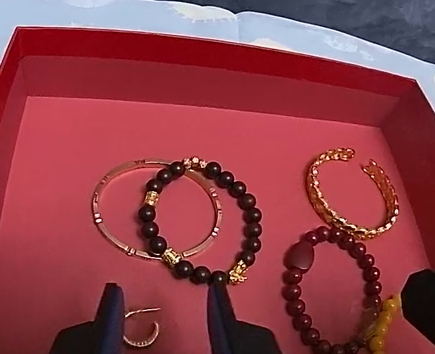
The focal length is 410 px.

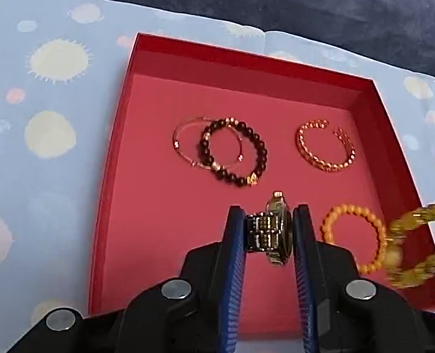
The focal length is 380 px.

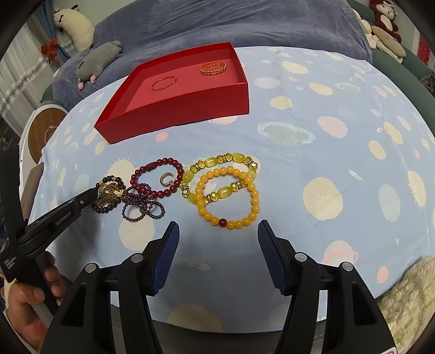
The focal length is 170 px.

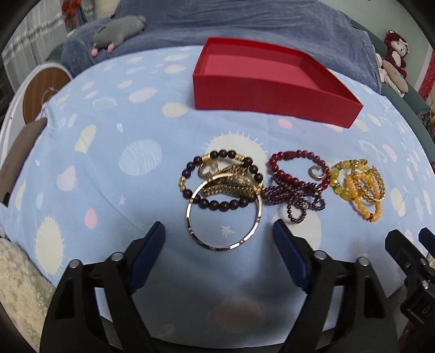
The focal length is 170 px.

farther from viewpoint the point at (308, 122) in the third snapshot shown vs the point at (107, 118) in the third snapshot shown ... the point at (107, 118) in the third snapshot shown
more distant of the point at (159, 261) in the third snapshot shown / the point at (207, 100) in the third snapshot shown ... the point at (207, 100) in the third snapshot shown
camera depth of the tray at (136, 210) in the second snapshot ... 11.1 inches
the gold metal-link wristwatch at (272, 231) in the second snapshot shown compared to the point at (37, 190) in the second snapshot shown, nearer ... the gold metal-link wristwatch at (272, 231) in the second snapshot shown
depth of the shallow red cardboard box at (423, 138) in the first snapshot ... 9.1 inches
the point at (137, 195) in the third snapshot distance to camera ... 7.2 inches
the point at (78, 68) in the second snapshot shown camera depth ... 13.6 inches
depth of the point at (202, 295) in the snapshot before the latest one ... 4.9 inches
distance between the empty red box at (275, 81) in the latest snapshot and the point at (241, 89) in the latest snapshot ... 1.6 inches
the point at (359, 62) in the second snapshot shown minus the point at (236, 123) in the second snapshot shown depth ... 4.9 inches
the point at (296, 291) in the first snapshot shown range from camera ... 7.1 inches
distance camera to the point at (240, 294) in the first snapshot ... 7.1 inches
